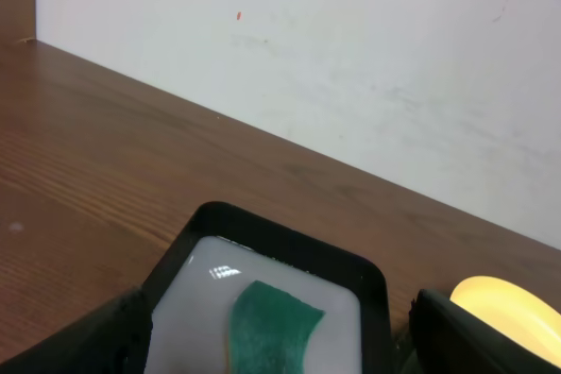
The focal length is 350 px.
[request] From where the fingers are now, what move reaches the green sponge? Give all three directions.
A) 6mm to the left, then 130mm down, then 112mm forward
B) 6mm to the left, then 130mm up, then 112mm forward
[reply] A) 6mm to the left, then 130mm down, then 112mm forward
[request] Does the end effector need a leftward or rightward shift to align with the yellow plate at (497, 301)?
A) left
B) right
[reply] B) right
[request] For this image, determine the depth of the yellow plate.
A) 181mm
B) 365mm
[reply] B) 365mm
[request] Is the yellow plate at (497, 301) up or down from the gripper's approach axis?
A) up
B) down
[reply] B) down
